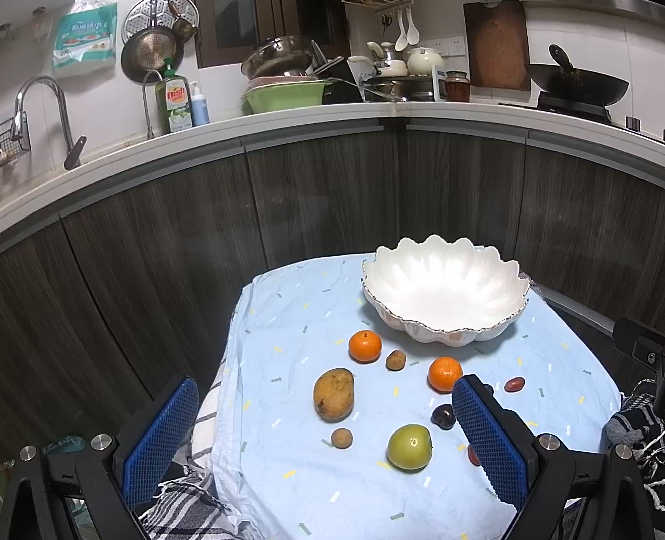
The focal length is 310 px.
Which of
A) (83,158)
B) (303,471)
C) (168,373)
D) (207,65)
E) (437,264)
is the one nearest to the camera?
(303,471)

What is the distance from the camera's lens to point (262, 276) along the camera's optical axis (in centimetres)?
65.2

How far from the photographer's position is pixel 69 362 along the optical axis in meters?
0.47

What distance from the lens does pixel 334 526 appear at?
21.7cm

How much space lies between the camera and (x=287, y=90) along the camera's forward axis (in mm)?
853

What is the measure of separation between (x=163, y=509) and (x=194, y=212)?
1.704ft

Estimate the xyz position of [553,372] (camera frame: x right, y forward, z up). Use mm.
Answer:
(316, 338, -139)

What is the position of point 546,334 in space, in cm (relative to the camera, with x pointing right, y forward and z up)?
(34.6, 40.3, -9.8)

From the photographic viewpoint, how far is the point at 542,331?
0.41 meters

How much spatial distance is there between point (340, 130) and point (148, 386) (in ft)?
2.55

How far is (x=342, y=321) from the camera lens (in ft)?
1.64

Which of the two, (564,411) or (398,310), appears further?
(398,310)

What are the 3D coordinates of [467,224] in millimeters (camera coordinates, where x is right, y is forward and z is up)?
(343, 728, 118)

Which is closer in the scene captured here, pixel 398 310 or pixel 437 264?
pixel 398 310

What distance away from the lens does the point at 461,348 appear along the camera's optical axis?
0.42 m

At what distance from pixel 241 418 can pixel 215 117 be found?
103.3cm

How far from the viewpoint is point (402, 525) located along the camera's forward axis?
0.21 metres

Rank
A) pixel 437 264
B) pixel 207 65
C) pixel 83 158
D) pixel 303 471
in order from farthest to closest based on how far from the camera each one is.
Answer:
pixel 207 65 → pixel 83 158 → pixel 437 264 → pixel 303 471

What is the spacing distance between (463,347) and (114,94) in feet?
4.00

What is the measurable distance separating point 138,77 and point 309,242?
33.46 inches

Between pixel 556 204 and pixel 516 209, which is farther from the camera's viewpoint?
pixel 516 209

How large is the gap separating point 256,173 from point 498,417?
0.63 meters

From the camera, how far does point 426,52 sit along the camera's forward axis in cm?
98.7
